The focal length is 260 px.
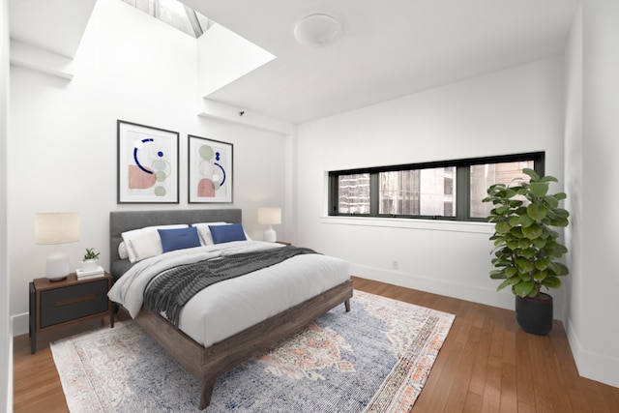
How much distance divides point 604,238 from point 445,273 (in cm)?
165

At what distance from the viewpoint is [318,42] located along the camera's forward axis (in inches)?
88.7

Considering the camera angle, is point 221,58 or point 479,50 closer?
point 479,50

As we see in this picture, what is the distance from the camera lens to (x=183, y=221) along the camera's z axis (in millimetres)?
3461

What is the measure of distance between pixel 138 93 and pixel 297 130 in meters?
2.61

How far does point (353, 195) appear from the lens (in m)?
4.47

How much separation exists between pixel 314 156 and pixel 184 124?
7.07ft

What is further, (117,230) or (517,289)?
(117,230)

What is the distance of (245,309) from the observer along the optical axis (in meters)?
1.73

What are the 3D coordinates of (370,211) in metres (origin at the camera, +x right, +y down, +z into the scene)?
(1.00, 0.08, 4.21)

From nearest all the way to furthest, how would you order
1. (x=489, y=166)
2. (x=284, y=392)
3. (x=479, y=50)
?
(x=284, y=392)
(x=479, y=50)
(x=489, y=166)

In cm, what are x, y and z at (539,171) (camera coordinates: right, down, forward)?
(250, -38, 281)

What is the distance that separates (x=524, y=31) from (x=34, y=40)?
4282mm

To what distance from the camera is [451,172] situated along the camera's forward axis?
3443 mm

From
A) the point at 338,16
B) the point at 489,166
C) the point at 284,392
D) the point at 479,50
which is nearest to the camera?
the point at 284,392

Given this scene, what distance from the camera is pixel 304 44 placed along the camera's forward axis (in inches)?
90.4

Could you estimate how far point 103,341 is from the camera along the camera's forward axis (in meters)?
2.18

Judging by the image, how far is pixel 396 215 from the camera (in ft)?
12.9

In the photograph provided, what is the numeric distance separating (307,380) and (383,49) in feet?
9.45

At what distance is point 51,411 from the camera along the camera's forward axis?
148 cm

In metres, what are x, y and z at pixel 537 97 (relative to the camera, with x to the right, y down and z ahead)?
(2.36, -1.13, 2.67)

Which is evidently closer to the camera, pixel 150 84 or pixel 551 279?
pixel 551 279

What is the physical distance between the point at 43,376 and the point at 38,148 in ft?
6.60
